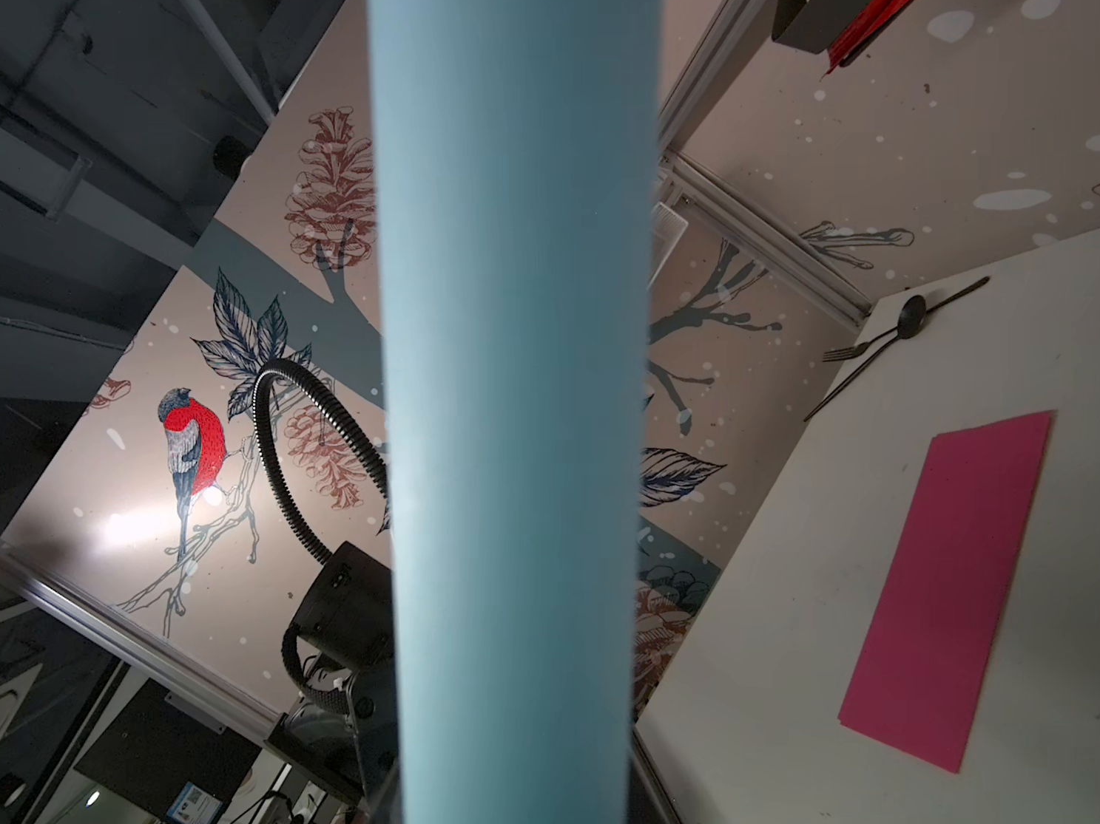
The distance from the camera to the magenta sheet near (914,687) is 41.2 cm.
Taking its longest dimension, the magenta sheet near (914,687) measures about 29.6 cm.
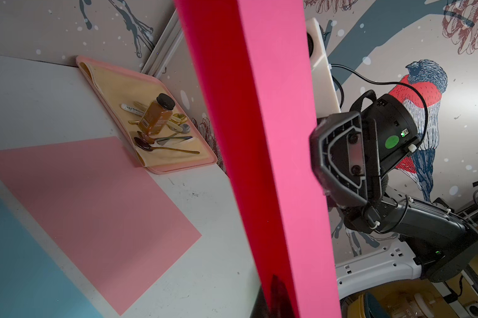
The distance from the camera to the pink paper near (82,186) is 37.0 cm.
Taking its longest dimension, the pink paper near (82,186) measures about 29.6 cm.
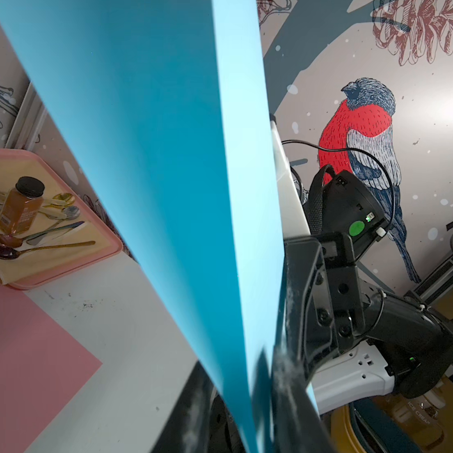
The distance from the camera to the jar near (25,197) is 50.6 cm.
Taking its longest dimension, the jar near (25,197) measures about 11.4 cm.
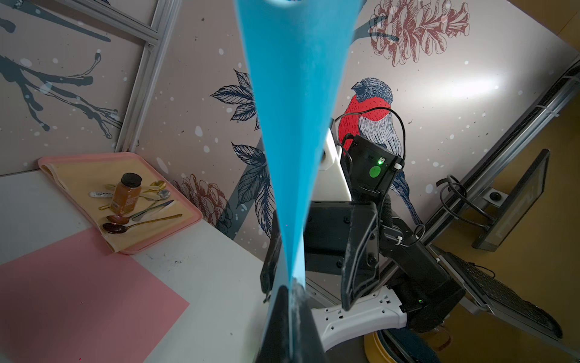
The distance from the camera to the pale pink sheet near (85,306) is 37.5 cm.
